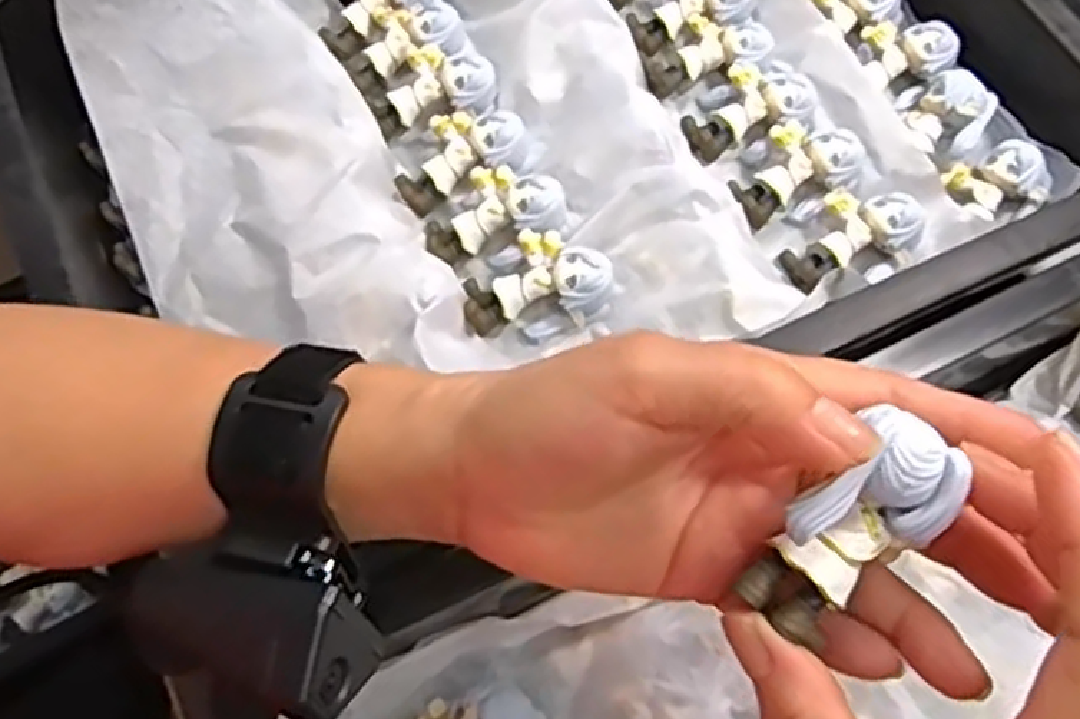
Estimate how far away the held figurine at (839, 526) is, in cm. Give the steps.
Endpoints: (935, 428), (780, 637)
Actual size ≈ 6.3 cm
Size in pixels = √((935 − 780)² + (637 − 428)²) = 260 px
Focal length ≈ 970 px
Depth = focal length × actual size ÷ size in pixels = 970 × 6.3 ÷ 260 = 23.5 cm
